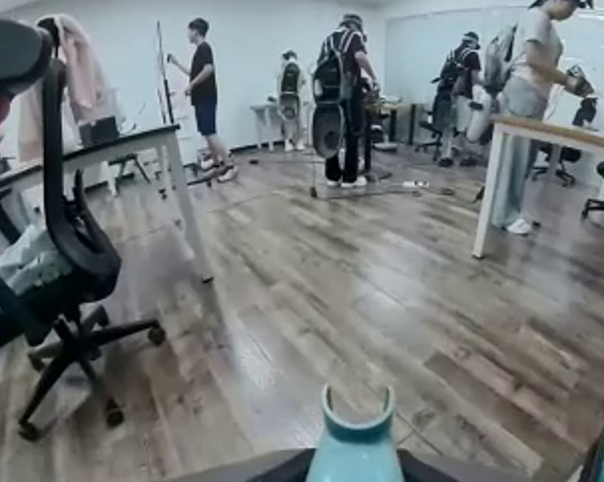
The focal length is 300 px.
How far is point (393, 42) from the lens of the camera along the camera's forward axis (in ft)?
17.13

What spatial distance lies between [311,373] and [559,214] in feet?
8.36

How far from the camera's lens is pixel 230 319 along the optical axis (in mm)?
1279

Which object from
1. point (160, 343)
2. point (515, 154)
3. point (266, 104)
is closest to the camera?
point (160, 343)

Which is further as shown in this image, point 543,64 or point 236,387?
point 543,64

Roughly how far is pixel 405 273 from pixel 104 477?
57.83 inches

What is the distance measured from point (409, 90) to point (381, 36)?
1344 millimetres

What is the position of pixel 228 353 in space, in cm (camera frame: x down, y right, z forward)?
(41.5, -29.0, 109.3)

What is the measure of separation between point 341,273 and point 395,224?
74.1 centimetres

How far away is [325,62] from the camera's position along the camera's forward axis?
242.1 centimetres

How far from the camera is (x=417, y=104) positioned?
4950 mm

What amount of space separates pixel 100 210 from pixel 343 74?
2911mm

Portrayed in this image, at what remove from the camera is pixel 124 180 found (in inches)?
184.94

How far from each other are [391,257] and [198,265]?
3.381 feet

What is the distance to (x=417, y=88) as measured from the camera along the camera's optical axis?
504.7 cm

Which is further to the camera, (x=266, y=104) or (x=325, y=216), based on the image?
(x=266, y=104)

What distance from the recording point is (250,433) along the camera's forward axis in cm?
77.3

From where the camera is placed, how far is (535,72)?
136.1cm

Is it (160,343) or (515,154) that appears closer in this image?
(160,343)

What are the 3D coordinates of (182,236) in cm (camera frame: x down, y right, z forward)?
(-5.3, -87.7, 222.7)

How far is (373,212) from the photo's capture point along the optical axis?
2.26 m

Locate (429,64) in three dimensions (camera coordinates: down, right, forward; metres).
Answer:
(-3.155, 2.053, 4.720)

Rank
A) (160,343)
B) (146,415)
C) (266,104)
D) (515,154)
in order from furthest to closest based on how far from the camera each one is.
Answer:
(266,104), (515,154), (160,343), (146,415)
